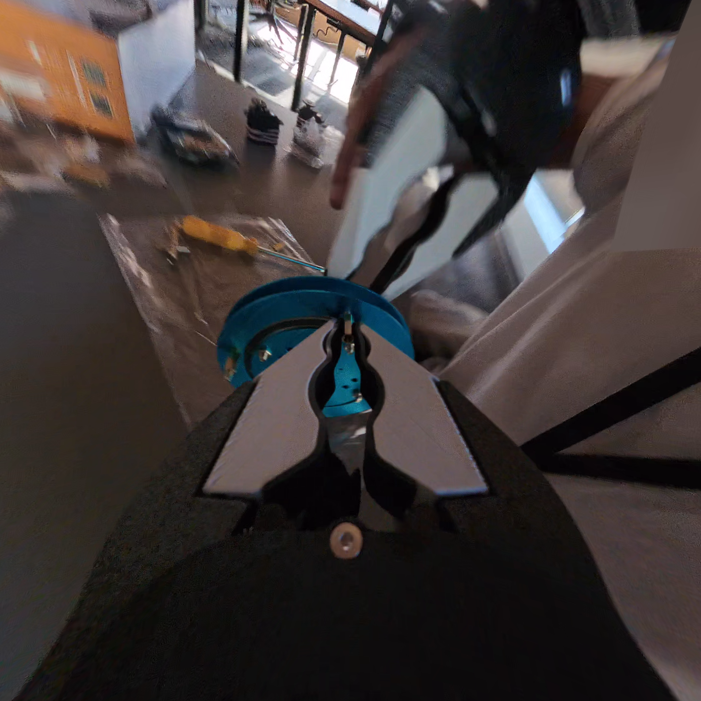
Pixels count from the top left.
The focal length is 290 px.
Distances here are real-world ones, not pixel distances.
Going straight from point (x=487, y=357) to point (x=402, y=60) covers 25.8 centimeters.
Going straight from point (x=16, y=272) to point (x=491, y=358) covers 40.1 centimeters.
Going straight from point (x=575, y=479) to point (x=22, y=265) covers 42.3 centimeters.
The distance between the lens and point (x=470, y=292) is 191.3 centimeters.
